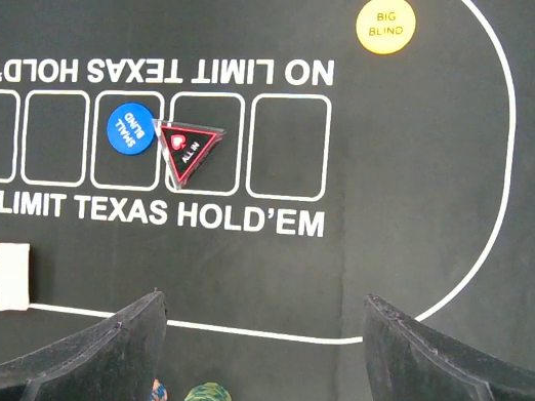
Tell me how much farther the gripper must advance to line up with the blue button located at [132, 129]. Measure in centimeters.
Around 25.6 centimeters forward.

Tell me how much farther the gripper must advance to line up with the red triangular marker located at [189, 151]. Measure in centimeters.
Around 22.9 centimeters forward.

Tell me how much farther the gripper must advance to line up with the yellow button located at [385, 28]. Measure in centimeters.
Around 28.9 centimeters forward.

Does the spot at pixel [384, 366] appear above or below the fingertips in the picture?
The spot at pixel [384, 366] appears below the fingertips in the picture.

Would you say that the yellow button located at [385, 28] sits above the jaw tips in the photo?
Yes.

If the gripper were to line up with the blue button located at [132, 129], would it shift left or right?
Left, that's it.

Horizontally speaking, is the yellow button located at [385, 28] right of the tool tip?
yes

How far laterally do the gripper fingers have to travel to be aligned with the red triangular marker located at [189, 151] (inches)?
Approximately 2.7 inches left.

